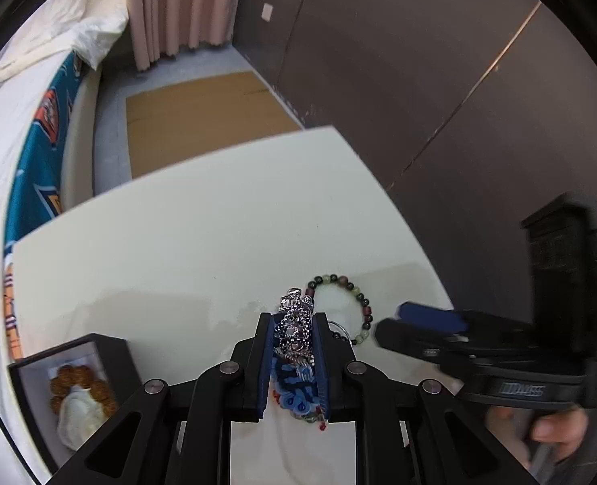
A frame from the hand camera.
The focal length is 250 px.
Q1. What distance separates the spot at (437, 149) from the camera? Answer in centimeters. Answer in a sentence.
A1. The spot at (437, 149) sits 52.1 centimeters from the camera.

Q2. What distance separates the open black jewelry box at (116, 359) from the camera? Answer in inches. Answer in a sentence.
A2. The camera sees the open black jewelry box at (116, 359) at a depth of 4.7 inches.

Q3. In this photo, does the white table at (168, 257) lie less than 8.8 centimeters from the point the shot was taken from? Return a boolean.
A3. false

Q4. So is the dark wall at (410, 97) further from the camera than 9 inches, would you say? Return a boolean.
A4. true

